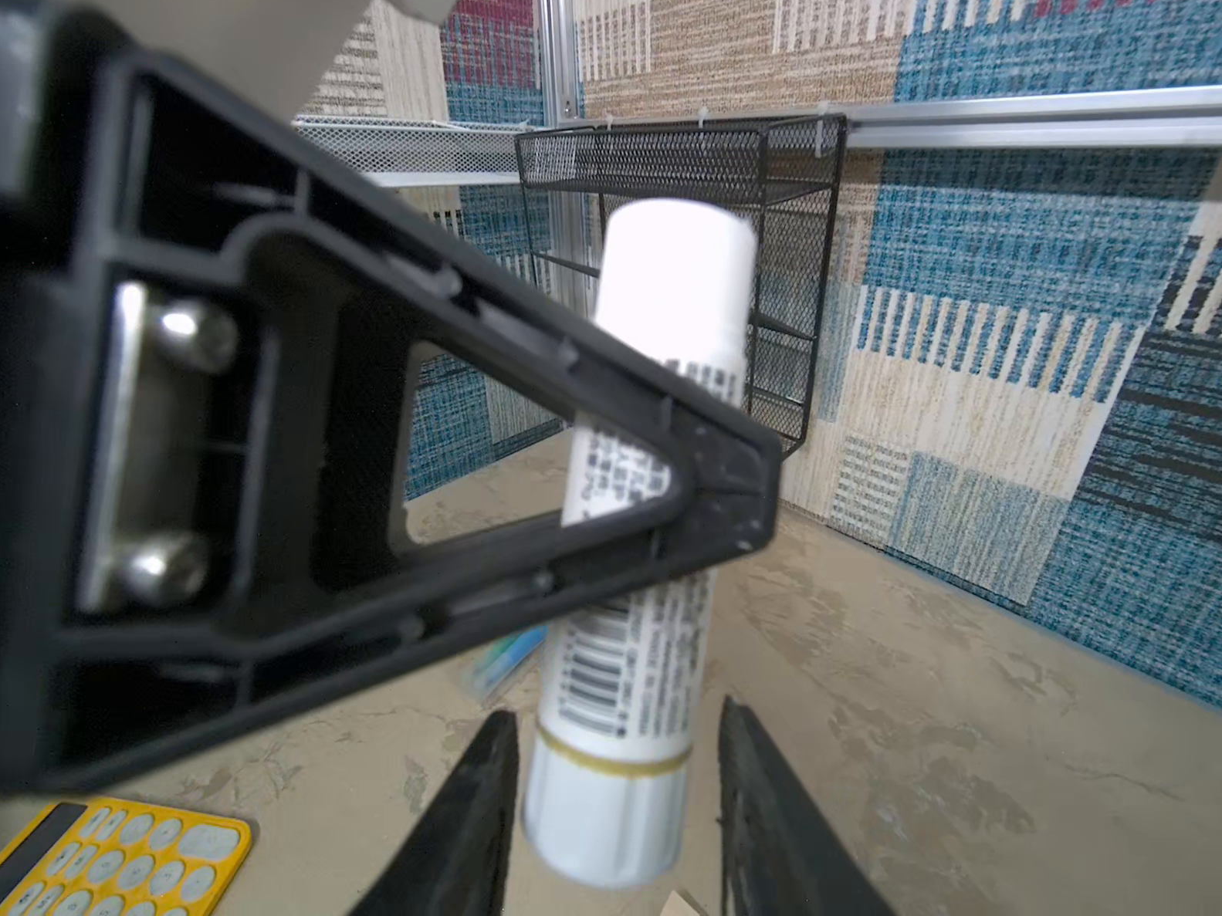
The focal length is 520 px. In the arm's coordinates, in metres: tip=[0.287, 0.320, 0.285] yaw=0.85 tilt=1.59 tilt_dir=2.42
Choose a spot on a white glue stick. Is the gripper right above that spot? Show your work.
White glue stick: at (626, 654)
Where the gripper would land: (615, 744)
Offset right in the image ≈ 0.001 m
Offset up in the image ≈ -0.011 m (measured in the arm's xy plane; from this camera angle, the point appears above the landing spot)
Image right, in the arm's axes = (cos(yaw), sin(yaw)) = (cos(0.85), sin(0.85)) = (0.660, 0.751)
Image up, in the arm's axes = (-sin(yaw), cos(yaw)) = (-0.751, 0.660)
Move = offset right · image right + offset up · image up = 0.001 · (0.660, 0.751) + (-0.011) · (-0.751, 0.660) = (0.009, -0.007) m
New position = tip + move = (0.287, 0.320) + (0.009, -0.007) = (0.296, 0.313) m
Distance to move = √(0.009² + (-0.007)²) = 0.011 m
Lined up (within 0.02 m)? 0.011 < 0.02, so yes
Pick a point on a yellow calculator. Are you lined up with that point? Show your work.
Yellow calculator: at (106, 856)
Where the gripper would land: (615, 744)
Offset right in the image ≈ -0.307 m
Offset up in the image ≈ 0.122 m (measured in the arm's xy plane; from this camera angle, the point appears below the landing spot)
Image right, in the arm's axes = (cos(yaw), sin(yaw)) = (cos(0.85), sin(0.85)) = (0.660, 0.751)
Image up, in the arm's axes = (-sin(yaw), cos(yaw)) = (-0.751, 0.660)
Move = offset right · image right + offset up · image up = -0.307 · (0.660, 0.751) + 0.122 · (-0.751, 0.660) = (-0.294, -0.150) m
New position = tip + move = (0.287, 0.320) + (-0.294, -0.150) = (-0.007, 0.170) m
Distance to move = √((-0.294)² + (-0.150)²) = 0.330 m
Lined up (within 0.02 m)? 0.330 ≥ 0.02, so no
